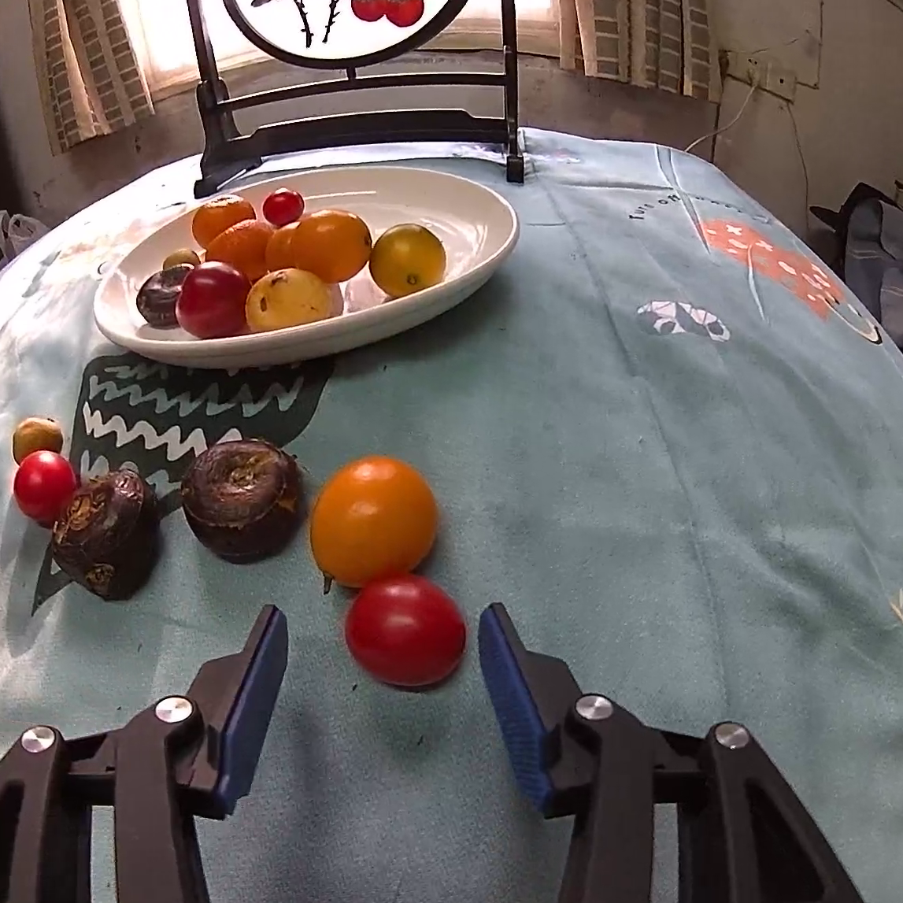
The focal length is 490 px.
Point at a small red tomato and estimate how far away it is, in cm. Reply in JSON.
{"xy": [402, 628], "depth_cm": 11.2}
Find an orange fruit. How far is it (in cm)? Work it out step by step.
Pixel: (372, 525)
Edges: (310, 537), (434, 500)
Apparent size = √((434 − 310)² + (537 − 500)²) = 129 px
True size ≈ 3.6 cm
Distance from the camera = focal length × true size ÷ apparent size = 490 × 3.6 ÷ 129 = 13.7 cm
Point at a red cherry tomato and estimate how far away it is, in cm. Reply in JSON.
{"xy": [284, 205], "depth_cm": 30.4}
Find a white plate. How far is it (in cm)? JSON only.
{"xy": [472, 220], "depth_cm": 27.3}
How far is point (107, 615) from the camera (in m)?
0.145
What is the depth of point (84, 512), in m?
0.147
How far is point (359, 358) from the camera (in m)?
0.207
